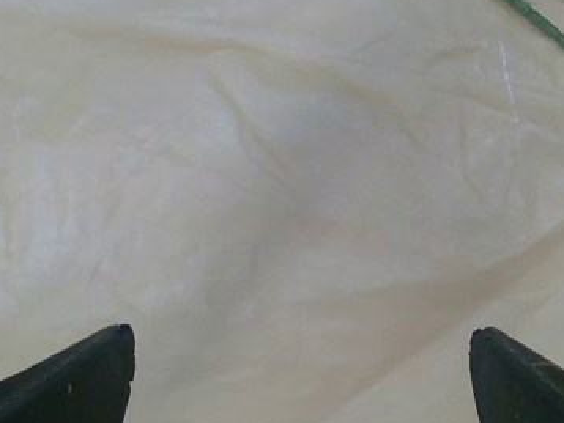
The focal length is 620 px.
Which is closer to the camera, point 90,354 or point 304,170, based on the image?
point 90,354

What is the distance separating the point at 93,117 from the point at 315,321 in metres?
0.140

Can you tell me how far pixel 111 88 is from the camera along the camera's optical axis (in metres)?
0.287

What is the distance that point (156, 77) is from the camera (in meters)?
0.287

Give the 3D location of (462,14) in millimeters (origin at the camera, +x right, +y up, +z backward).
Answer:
(83, 91, -286)

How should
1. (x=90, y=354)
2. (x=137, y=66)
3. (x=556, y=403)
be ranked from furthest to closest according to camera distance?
(x=137, y=66)
(x=90, y=354)
(x=556, y=403)

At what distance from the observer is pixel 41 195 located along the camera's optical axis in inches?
11.44

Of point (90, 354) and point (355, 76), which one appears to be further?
point (355, 76)

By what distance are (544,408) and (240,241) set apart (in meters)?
0.209

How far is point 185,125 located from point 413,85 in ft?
0.351

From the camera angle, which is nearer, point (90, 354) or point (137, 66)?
point (90, 354)

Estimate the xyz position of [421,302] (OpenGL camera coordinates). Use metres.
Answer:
(0.069, -0.045, -0.299)

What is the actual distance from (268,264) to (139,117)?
0.090m

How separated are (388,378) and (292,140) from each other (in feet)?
0.417

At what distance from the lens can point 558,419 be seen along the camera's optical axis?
0.090 metres

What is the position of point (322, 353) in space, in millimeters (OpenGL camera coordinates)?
(20, -70, -301)

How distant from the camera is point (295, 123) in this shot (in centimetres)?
29.0

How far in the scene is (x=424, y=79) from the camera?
28.9 cm

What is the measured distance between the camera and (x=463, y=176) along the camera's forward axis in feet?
0.964

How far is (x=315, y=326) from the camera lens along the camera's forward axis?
0.982ft

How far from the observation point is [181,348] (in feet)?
0.982

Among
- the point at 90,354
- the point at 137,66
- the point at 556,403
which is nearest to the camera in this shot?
the point at 556,403

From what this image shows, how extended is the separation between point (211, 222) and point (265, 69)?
74 mm
